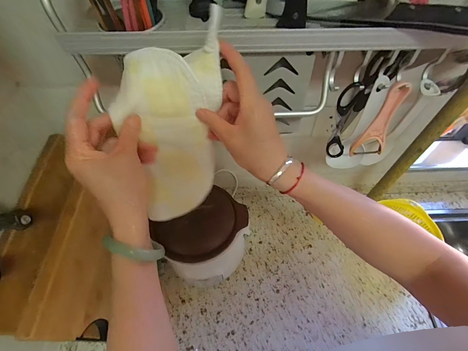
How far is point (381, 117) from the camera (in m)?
0.39
